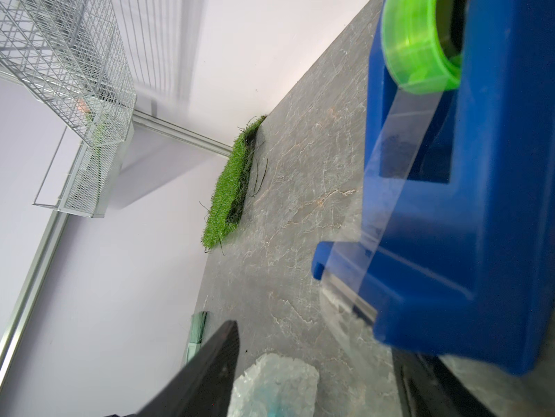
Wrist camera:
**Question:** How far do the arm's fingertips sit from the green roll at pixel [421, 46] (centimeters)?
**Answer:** 10.1

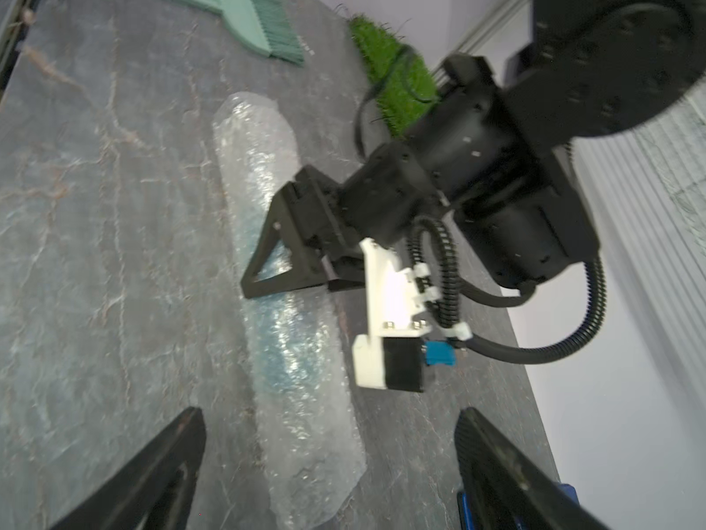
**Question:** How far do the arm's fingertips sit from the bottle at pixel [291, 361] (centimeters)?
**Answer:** 12.9

